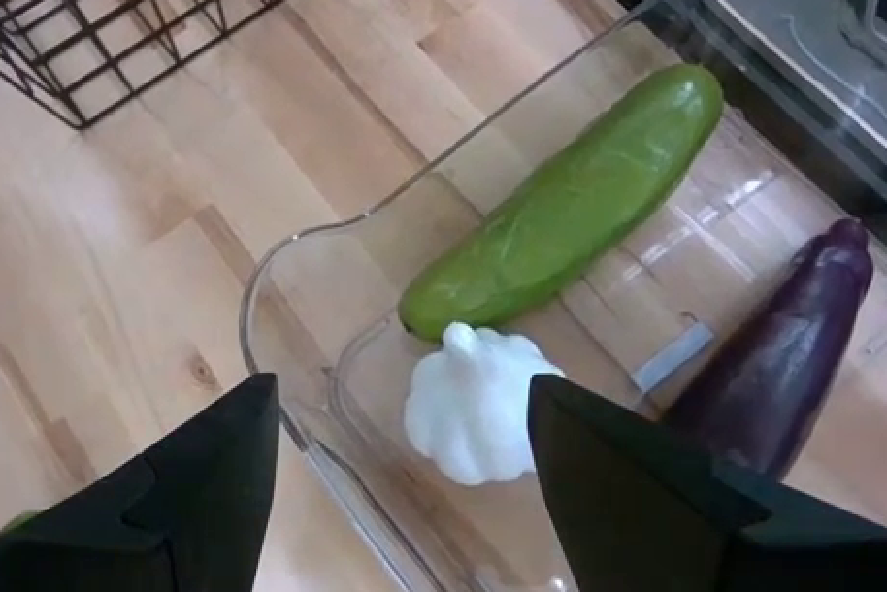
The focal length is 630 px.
To crop this photo so the purple eggplant is cut out but the white garlic stays in, which side should be trimmed: right or left?
Answer:
Right
Which way, left or right, would the green cucumber travel in the picture if someone kicked it straight away from the purple eggplant?
Answer:
Left
